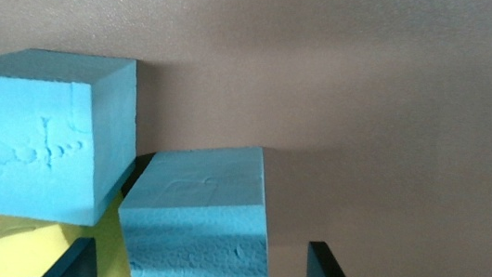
If the robot exchanged the positions of the blue block at (191, 215) and the yellow block at (2, 250), would the yellow block at (2, 250) appear on the left or right of the blue block at (191, 215)?
=> right
Would rotating the camera to the left push the yellow block at (2, 250) further from the centre of view?
=> no
